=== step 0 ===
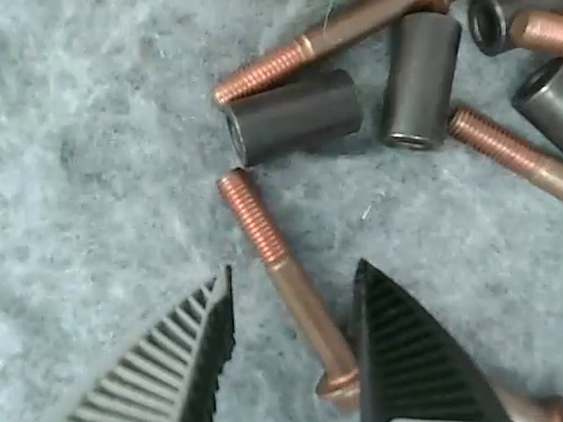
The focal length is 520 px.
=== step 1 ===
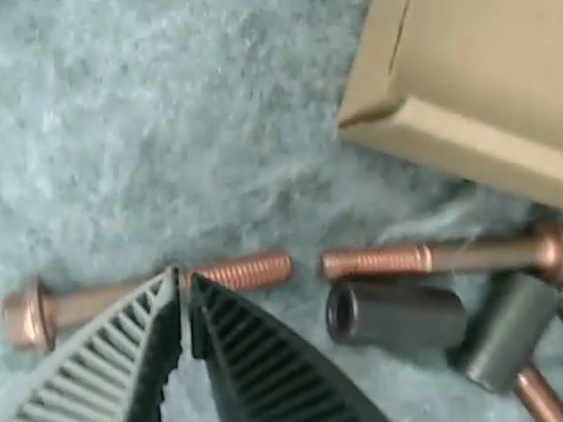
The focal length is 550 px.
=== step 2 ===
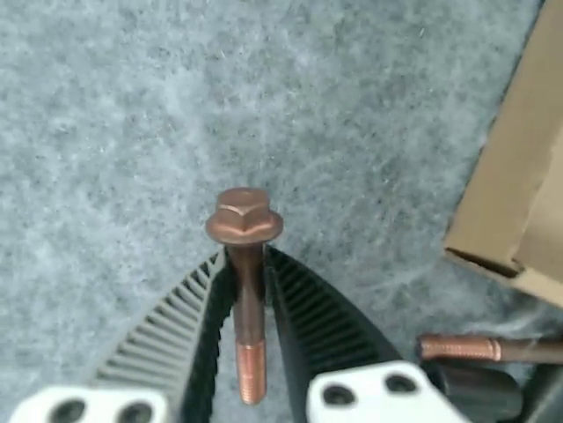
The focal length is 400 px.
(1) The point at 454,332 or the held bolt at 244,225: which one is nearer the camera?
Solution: The held bolt at 244,225
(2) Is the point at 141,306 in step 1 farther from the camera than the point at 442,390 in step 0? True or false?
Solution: True
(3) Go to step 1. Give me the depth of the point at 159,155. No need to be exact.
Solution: About 0.15 m
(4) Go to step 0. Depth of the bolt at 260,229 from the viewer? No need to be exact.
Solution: About 0.14 m
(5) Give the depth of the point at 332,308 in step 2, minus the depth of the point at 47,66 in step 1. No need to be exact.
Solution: -0.04 m
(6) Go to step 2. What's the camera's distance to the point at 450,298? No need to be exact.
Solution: About 0.15 m
